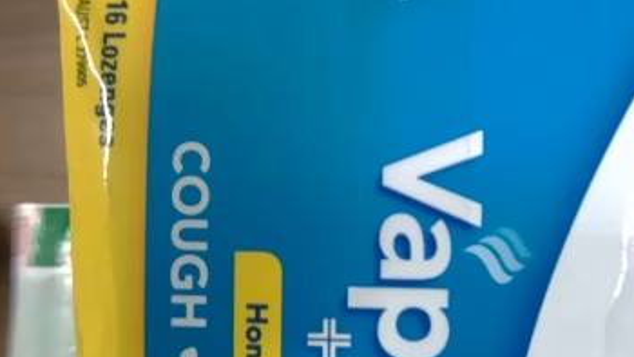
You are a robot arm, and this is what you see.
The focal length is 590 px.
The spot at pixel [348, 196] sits 67 mm from the camera.
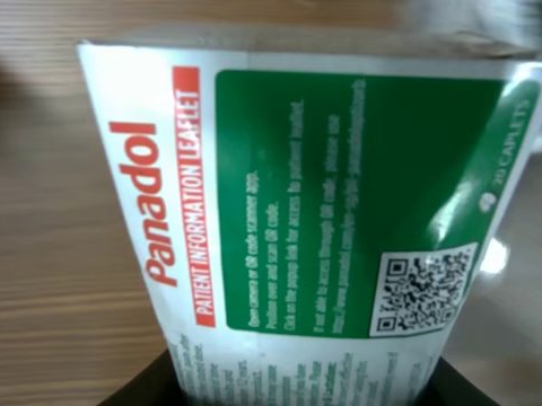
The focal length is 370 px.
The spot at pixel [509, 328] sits 308 mm from the camera.
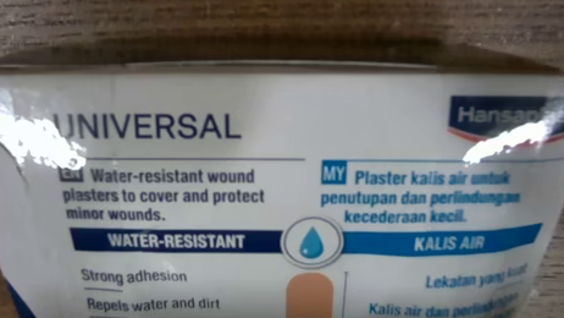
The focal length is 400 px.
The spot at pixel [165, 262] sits 57 mm from the camera.
